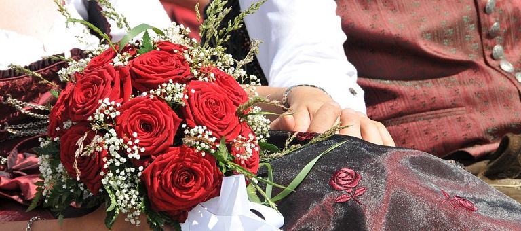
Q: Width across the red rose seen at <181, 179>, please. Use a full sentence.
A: The width across the red rose seen at <181, 179> works out to 66 mm.
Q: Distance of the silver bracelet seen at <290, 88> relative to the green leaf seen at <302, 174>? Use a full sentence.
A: Measured in 3D, the distance from the green leaf seen at <302, 174> to the silver bracelet seen at <290, 88> is 268 mm.
